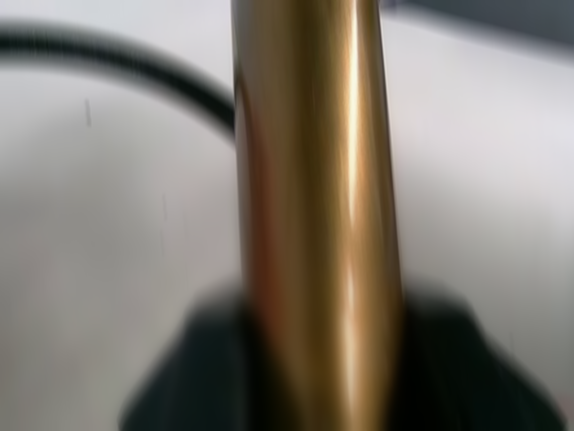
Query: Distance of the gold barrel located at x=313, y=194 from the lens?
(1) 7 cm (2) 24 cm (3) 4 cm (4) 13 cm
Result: 1
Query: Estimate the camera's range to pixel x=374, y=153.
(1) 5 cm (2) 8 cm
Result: 2
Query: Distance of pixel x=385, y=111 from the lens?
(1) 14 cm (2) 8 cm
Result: 2
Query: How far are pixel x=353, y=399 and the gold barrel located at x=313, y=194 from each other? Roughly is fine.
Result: 3 cm
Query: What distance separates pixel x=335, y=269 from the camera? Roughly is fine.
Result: 7 cm
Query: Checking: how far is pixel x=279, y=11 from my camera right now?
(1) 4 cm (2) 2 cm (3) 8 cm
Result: 3
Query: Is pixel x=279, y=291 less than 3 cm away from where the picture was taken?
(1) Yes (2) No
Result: 2
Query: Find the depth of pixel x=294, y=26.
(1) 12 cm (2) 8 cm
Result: 2
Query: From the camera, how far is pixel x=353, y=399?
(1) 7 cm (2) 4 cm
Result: 1
